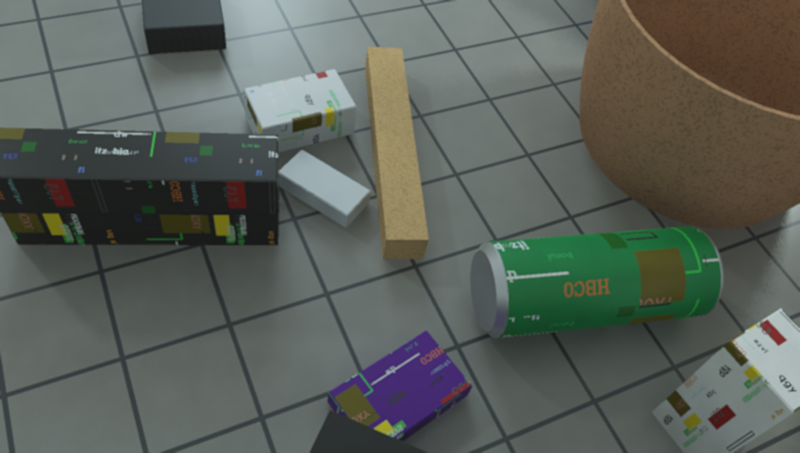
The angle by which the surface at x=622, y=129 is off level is 81 deg.
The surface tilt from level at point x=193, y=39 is 90 deg.
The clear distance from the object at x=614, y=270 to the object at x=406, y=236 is 28 millimeters.
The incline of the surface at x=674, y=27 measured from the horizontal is 76 deg.
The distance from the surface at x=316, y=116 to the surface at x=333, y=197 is 58 millimeters.
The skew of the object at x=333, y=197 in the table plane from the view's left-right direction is 33 deg.
